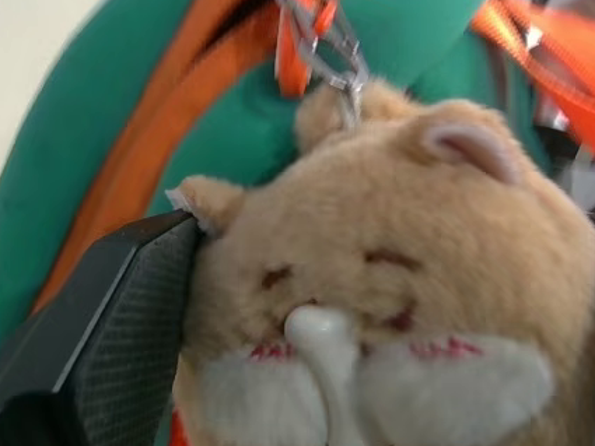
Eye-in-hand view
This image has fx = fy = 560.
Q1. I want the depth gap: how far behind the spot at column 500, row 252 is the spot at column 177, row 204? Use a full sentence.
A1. Subtracting the depth of the spot at column 500, row 252 from that of the spot at column 177, row 204 gives 3.1 centimetres.

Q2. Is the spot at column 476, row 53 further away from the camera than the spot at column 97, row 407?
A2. yes

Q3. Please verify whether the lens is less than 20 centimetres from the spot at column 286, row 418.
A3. yes

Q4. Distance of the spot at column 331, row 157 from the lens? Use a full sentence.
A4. Along the camera's viewing axis, the spot at column 331, row 157 is 8.5 centimetres out.

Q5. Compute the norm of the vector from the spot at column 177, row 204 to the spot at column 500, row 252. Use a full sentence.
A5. Taking depth into account, the spot at column 177, row 204 and the spot at column 500, row 252 are 5.8 centimetres apart.

